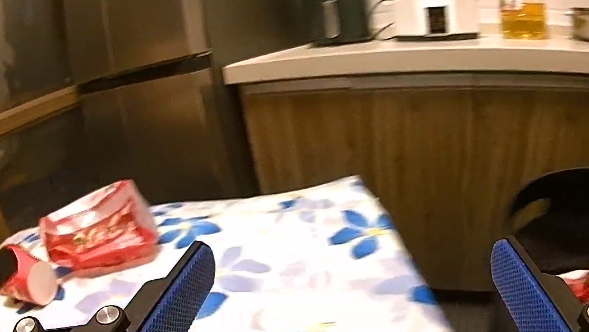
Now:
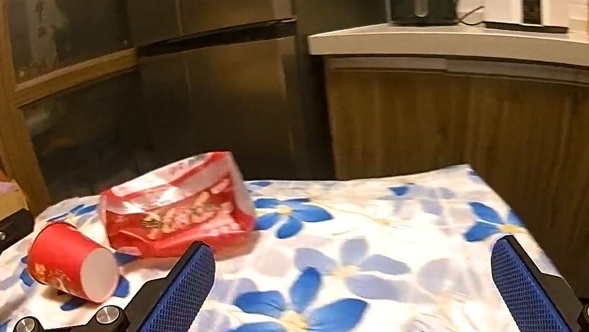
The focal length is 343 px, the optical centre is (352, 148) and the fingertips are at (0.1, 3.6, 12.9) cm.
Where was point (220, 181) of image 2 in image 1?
[126, 204]
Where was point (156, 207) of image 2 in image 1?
[81, 228]
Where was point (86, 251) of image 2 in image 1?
[29, 265]
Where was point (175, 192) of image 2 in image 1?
[95, 215]
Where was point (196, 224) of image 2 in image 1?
[110, 240]
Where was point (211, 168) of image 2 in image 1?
[120, 194]
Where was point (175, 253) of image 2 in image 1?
[98, 263]
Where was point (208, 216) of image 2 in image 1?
[119, 233]
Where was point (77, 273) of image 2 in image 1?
[25, 284]
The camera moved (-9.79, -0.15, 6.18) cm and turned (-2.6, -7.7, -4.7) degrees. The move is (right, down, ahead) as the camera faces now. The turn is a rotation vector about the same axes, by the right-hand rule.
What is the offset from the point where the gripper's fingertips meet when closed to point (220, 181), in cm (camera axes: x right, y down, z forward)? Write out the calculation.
In image 1: (126, 204)
Lens distortion: too large to triangulate
Depth ≈ 30.6 cm
Right of the camera ≈ -12.5 cm
Down from the camera ≈ 3.1 cm
Offset = (right, down, depth) - fingertips = (-12.5, 3.1, 30.6) - (0.1, 3.6, 12.9) = (-12.6, -0.5, 17.7) cm
Between the fingers? no
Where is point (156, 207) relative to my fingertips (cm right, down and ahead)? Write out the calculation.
In image 1: (81, 228)
Lens distortion: too large to triangulate
Depth ≈ 28.8 cm
Right of the camera ≈ -19.0 cm
Down from the camera ≈ 5.7 cm
Offset = (right, down, depth) - fingertips = (-19.0, 5.7, 28.8) - (0.1, 3.6, 12.9) = (-19.1, 2.1, 15.9) cm
Between the fingers? no
